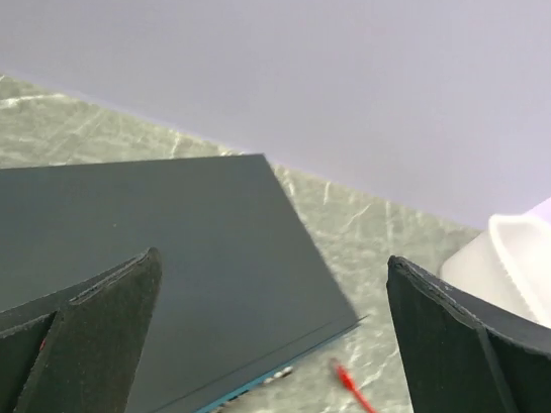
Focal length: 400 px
**What's the z-distance of the spot at column 186, row 303 from the camera (cm)? Reply in plain English.**
It's roughly 40.9 cm from the lens.

**Guess how far the spot at column 194, row 249 is from the lens. Measure in cm. Reply in plain English.**
Estimated at 45.1 cm.

**Where along the depth axis is the spot at column 507, row 340, counting from the camera (cm)? Reply in plain English.**
7.1 cm.

**Which one's nearer, the spot at column 223, row 167 or the spot at column 268, row 156? Reply in plain English.**
The spot at column 223, row 167 is closer to the camera.

**What's the 3D distance the spot at column 29, row 218 to the spot at column 186, row 303 (cm)? Reply in plain English.**
About 17.0 cm.

**how far is it the spot at column 507, row 340 to the spot at column 268, row 156
Measure in cm. Reply in plain English.**
Roughly 62.9 cm in a straight line.

**Let me know the depth of the spot at column 241, row 236. Measure in cm. Reply in plain English.**
I'd say 49.7 cm.

